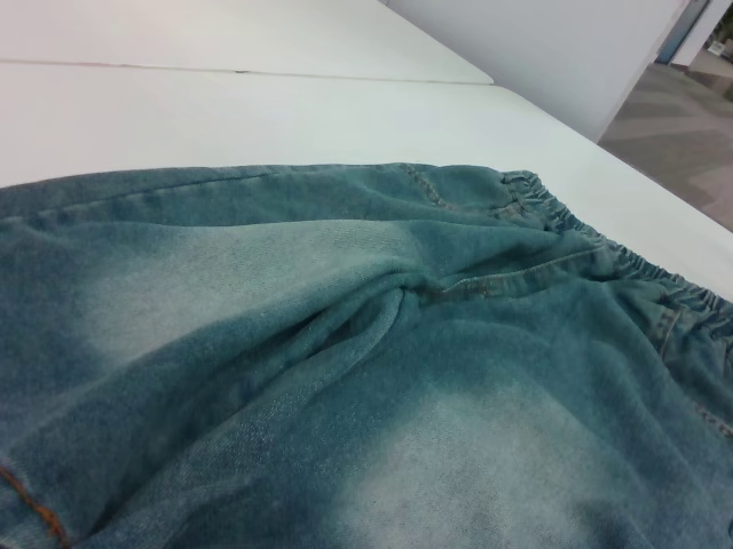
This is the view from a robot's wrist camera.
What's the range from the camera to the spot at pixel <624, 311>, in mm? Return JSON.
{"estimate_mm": 463}
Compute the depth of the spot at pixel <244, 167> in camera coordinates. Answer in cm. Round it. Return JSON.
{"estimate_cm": 44}
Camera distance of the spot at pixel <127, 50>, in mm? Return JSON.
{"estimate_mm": 528}
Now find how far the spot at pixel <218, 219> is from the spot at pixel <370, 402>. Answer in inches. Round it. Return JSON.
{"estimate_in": 6}
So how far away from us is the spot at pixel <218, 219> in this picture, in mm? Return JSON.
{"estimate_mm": 385}
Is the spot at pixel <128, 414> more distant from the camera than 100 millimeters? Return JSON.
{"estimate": true}
